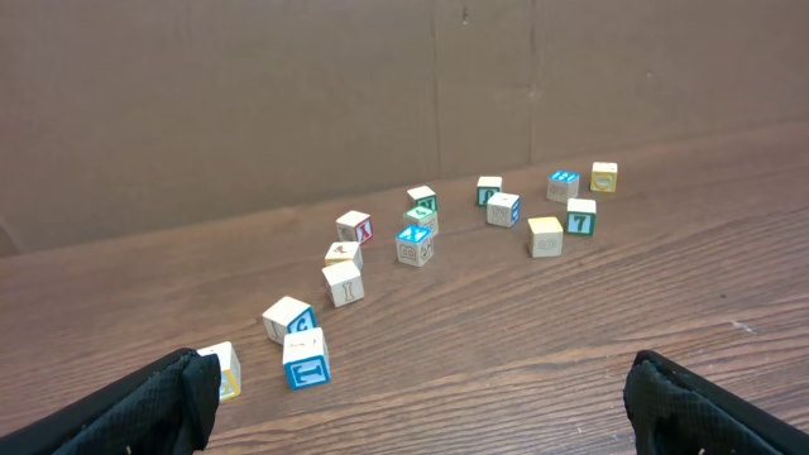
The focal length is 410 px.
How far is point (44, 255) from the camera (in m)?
0.56
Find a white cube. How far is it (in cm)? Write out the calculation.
Position in the image: (344, 278)
Edges: (337, 263), (351, 302)
Apparent size = √((351 - 337)² + (302 - 263)²) = 41 px
Actual size ≈ 4.0 cm
Depth = focal length × actual size / apparent size = 410 × 4.0 / 41 = 40.0 cm
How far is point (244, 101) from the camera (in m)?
0.56
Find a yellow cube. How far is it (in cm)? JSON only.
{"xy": [604, 169], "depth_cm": 54.0}
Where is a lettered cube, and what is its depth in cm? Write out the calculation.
Position in the image: (307, 370)
Edges: (300, 333), (311, 386)
Apparent size = √((311 - 300)² + (386 - 333)²) = 54 px
Actual size ≈ 4.1 cm
Depth = focal length × actual size / apparent size = 410 × 4.1 / 54 = 31.1 cm
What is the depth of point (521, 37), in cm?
57.8
